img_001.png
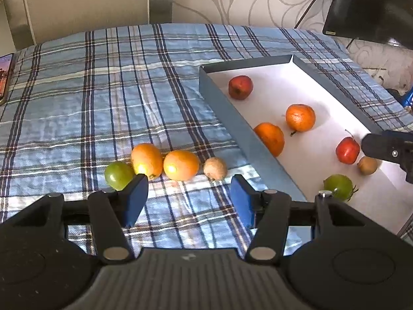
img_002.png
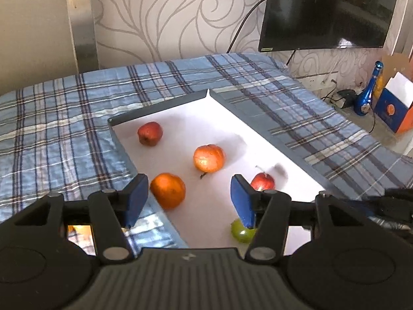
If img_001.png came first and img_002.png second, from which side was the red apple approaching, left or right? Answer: right
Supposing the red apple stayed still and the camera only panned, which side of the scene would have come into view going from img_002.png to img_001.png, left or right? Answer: left
